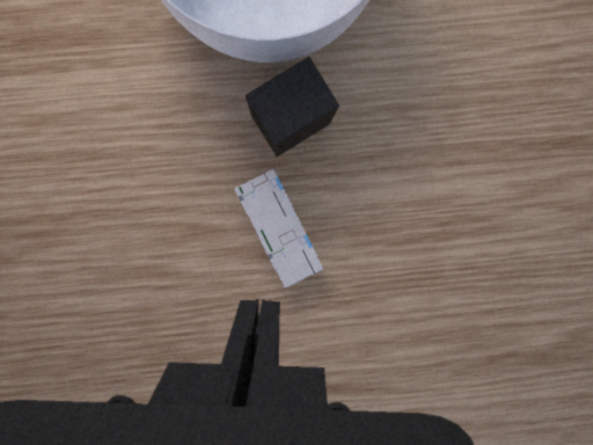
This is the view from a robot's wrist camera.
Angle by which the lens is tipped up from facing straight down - 2 degrees
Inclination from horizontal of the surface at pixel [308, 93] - 0 degrees
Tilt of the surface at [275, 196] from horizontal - 0 degrees
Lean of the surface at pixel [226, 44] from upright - 4 degrees
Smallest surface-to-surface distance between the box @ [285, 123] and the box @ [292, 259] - 0.013 m
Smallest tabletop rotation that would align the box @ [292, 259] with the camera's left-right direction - 63 degrees
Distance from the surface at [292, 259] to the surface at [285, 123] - 0.126 m
